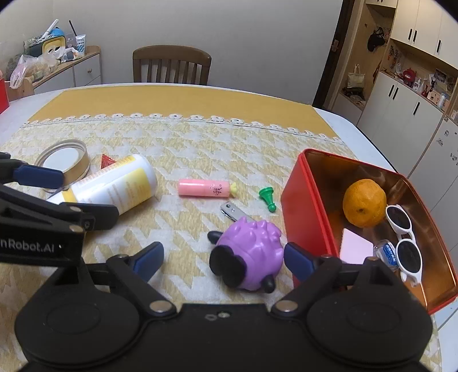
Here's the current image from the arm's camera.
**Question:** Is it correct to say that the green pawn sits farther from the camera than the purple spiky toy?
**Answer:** Yes

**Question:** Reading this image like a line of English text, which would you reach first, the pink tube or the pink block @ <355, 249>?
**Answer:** The pink tube

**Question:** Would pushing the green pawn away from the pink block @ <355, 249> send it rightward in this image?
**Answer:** No

